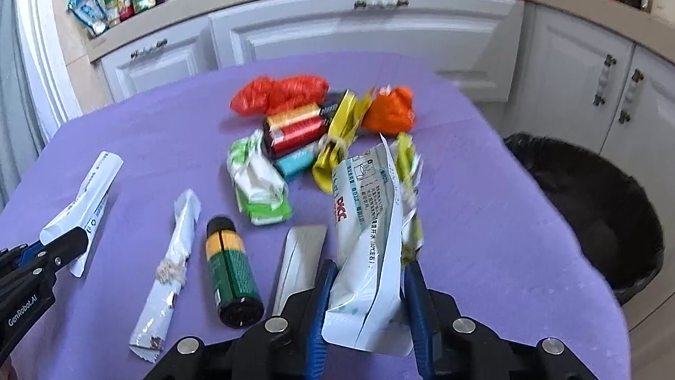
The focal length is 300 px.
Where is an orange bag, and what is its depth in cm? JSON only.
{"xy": [390, 109], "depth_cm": 23.0}
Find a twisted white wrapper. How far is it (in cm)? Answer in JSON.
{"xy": [172, 262], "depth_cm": 14.3}
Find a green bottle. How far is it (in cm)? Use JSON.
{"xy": [229, 265], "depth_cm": 13.4}
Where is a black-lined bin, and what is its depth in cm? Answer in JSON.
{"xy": [611, 194], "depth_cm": 34.4}
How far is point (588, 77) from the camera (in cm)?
48.5
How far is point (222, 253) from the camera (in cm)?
14.0
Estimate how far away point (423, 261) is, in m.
0.16
